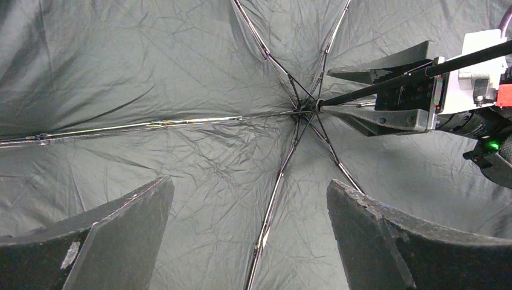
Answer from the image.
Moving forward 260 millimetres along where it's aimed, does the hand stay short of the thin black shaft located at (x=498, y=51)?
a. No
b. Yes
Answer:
a
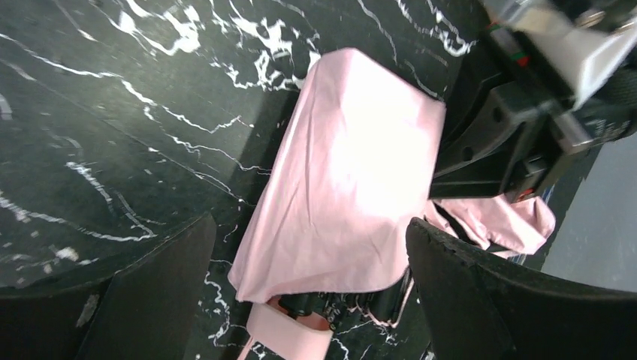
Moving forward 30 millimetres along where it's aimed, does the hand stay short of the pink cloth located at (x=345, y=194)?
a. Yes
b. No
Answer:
b
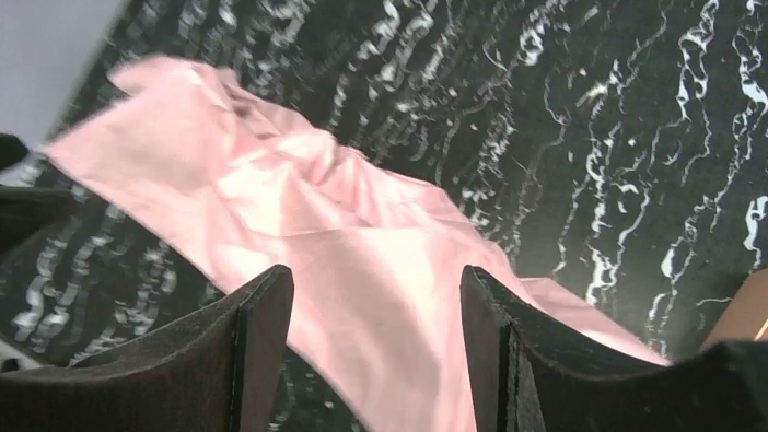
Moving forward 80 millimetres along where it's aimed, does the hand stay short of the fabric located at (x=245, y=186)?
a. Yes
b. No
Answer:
a
